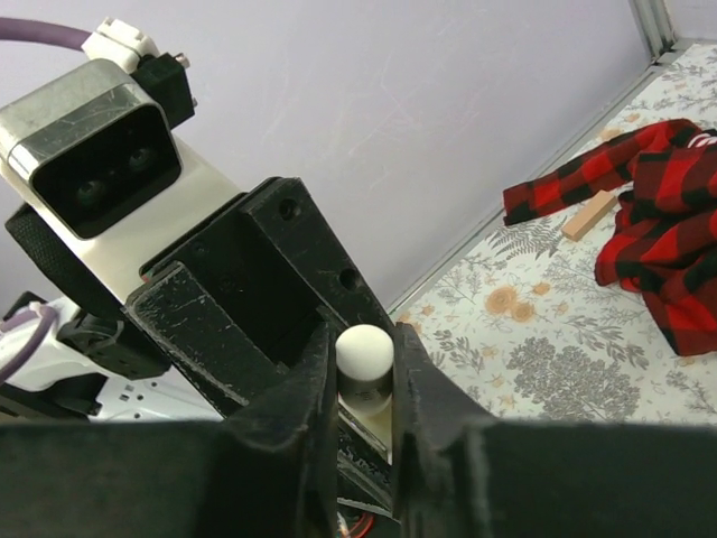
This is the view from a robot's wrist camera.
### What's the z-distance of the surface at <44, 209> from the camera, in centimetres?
About 14.6 centimeters

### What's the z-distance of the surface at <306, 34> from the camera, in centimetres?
About 62.6 centimeters

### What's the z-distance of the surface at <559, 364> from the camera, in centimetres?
About 53.3 centimeters

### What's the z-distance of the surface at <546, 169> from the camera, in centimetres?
About 78.3 centimeters

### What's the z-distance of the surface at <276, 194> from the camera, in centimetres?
About 16.4 centimeters

